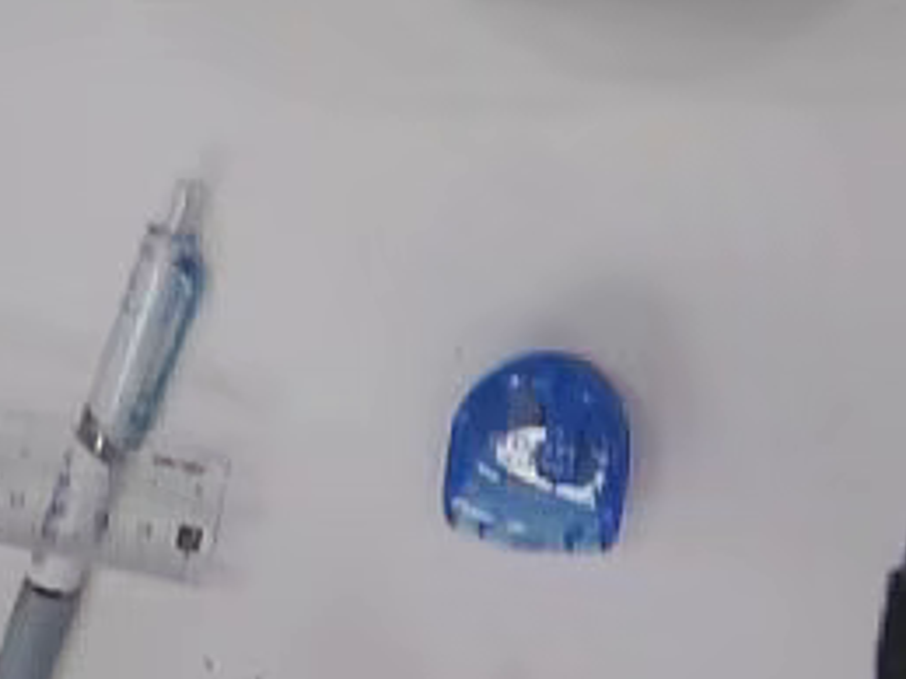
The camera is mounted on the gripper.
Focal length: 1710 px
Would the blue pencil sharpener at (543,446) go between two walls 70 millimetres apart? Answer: Yes.
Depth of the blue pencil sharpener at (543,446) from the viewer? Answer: 34.3 centimetres.
